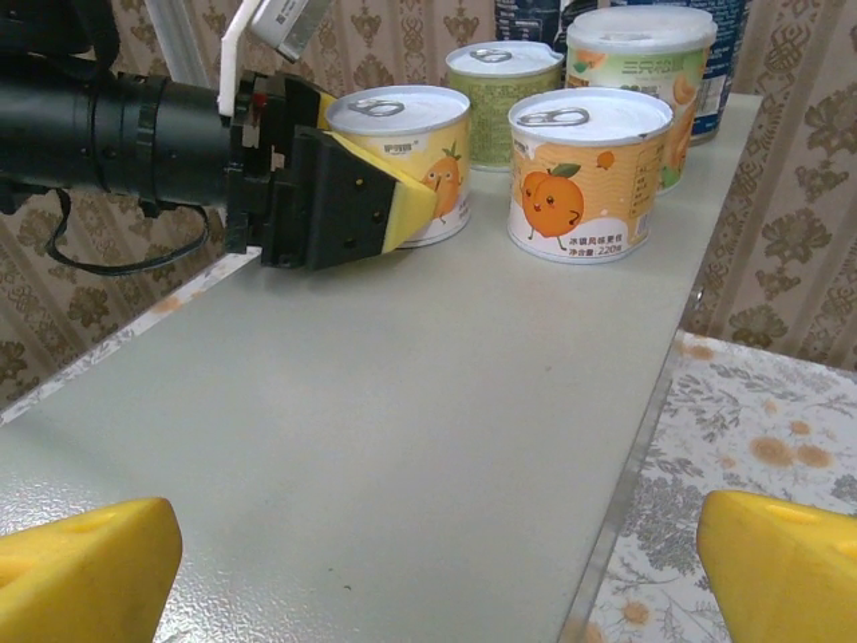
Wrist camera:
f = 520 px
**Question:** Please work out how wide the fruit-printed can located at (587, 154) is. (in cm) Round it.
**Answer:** My estimate is 7cm.

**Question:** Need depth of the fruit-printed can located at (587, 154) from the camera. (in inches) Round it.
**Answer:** Around 9in.

